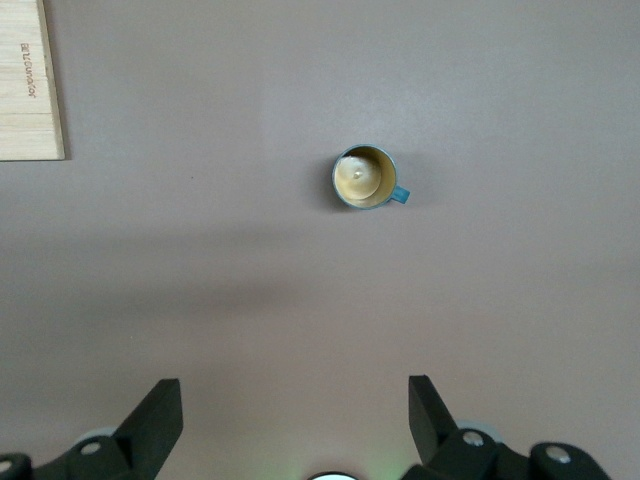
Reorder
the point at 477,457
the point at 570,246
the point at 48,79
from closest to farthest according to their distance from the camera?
1. the point at 477,457
2. the point at 48,79
3. the point at 570,246

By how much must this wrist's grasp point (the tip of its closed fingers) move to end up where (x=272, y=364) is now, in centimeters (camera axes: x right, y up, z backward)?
(-7.1, -14.2, -47.1)

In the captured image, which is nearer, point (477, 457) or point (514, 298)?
point (477, 457)

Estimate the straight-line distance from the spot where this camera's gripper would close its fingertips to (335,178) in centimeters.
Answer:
42.5

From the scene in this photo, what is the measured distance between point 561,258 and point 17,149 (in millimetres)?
830

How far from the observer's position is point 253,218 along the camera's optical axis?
588 mm

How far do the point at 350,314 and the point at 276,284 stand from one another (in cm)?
12.8

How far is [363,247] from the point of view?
60.1 centimetres

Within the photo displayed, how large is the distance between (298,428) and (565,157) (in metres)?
0.610

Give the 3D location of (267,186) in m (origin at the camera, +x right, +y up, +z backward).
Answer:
(-0.082, 0.082, -0.579)

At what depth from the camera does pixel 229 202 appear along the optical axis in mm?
583

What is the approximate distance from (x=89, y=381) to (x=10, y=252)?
0.781ft

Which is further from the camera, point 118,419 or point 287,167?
point 118,419

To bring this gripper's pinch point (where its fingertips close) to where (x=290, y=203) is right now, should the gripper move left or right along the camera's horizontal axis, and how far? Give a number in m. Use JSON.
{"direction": "left", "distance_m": 0.037}

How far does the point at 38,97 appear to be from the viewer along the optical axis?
53.1cm

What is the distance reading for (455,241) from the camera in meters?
0.602

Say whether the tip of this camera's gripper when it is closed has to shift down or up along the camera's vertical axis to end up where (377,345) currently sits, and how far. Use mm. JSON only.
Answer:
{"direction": "down", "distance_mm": 110}

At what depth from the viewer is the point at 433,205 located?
23.24 inches

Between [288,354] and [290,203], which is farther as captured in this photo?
[288,354]

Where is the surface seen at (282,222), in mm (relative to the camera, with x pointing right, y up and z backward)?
(-61, 29, -590)

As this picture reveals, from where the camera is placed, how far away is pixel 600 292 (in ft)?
2.044

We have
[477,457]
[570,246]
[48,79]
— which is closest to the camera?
[477,457]

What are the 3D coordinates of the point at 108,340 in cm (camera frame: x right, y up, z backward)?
(-34.5, -16.0, -61.9)

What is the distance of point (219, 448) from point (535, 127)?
0.727 m

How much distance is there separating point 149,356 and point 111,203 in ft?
0.825

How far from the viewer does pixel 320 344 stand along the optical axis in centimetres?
62.9

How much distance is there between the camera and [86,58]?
0.539 m
